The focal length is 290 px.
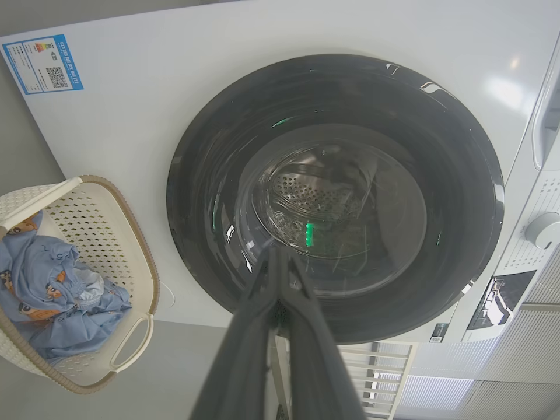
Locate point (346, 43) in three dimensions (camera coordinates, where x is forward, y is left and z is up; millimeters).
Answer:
(304, -72, 179)

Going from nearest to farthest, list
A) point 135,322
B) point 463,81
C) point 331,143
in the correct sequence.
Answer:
point 463,81
point 331,143
point 135,322

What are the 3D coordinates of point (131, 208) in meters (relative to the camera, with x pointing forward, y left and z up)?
(0.477, 0.241, 0.003)

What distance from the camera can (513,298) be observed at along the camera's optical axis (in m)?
0.490

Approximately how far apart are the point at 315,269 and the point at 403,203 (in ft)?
0.633

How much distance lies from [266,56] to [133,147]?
227mm

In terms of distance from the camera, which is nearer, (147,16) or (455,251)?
(147,16)

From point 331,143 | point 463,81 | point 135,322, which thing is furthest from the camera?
point 135,322

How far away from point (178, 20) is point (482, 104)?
35.3 cm

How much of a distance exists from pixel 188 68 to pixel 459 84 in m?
0.309

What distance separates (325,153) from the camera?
40.7cm

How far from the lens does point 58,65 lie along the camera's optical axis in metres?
0.355

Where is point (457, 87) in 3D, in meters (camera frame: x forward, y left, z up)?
(0.313, -0.198, 0.136)

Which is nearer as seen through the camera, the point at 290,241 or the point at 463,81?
the point at 463,81

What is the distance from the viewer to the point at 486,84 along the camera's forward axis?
30.5cm

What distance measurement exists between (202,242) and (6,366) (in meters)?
0.321

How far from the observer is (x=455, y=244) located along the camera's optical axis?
0.395m

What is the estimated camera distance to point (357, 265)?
501 millimetres

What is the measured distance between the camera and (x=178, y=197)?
414mm

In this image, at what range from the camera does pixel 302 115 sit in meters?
0.346

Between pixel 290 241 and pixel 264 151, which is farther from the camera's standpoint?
pixel 290 241

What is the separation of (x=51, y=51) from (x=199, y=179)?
0.236 metres

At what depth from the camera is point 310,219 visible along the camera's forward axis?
1.603ft
